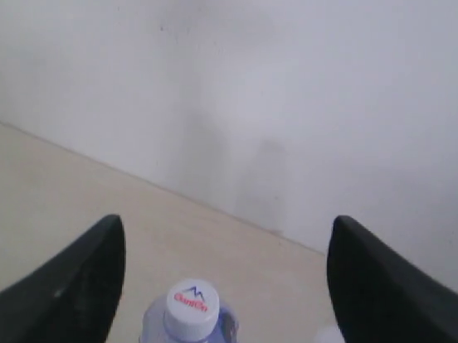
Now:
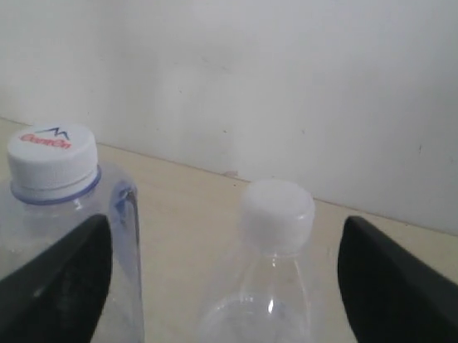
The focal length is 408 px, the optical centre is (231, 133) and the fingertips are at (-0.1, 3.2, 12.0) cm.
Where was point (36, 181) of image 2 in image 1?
[185, 331]
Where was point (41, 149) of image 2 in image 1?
[189, 310]
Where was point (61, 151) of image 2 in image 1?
[202, 313]
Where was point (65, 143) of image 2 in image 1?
[203, 306]
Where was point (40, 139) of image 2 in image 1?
[187, 300]
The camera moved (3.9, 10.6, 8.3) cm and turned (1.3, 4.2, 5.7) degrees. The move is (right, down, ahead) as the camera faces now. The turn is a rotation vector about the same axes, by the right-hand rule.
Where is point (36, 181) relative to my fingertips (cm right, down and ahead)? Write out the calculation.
Match in image 1: (185, 331)
Lens distortion: small
Without the rotation = (185, 331) rotated by (-1.3, -4.2, -5.7) degrees = (175, 350)
Disparity in y = 350 - 181 = 169 px
Pixels from centre = 350 - 133 = 217 px
Depth = (focal length * move down - pixels from centre * move ahead) / disparity = (408 * 10.6 - 217 * 8.3) / 169 = (4324.8 - 1801.1) / 169 = 2523.7 / 169 = 14.9 cm
Right of the camera = (x - centre x) * depth / focal length = (36 - 231) * 14.9 / 408 = -7.1 cm
Down from the camera = (y - centre y) * depth / focal length = (181 - 133) * 14.9 / 408 = 1.8 cm
Offset = (right, down, depth) - fingertips = (-7.1, 1.8, 14.9) - (-0.1, 3.2, 12.0) = (-7.0, -1.4, 2.9) cm
Would the fingertips close on that exact spot? no
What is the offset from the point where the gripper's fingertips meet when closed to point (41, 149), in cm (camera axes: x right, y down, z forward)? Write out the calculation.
Match in image 1: (189, 310)
Lens distortion: small
Without the rotation = (189, 310) rotated by (-1.3, -4.2, -5.7) degrees = (177, 328)
Disparity in y = 328 - 149 = 179 px
Pixels from centre = 328 - 133 = 195 px
Depth = (focal length * move down - pixels from centre * move ahead) / disparity = (408 * 10.6 - 195 * 8.3) / 179 = (4324.8 - 1618.5) / 179 = 2706.3 / 179 = 15.1 cm
Right of the camera = (x - centre x) * depth / focal length = (41 - 231) * 15.1 / 408 = -7.0 cm
Down from the camera = (y - centre y) * depth / focal length = (149 - 133) * 15.1 / 408 = 0.6 cm
Offset = (right, down, depth) - fingertips = (-7.0, 0.6, 15.1) - (-0.1, 3.2, 12.0) = (-6.9, -2.6, 3.1) cm
Would the fingertips close on that exact spot? no
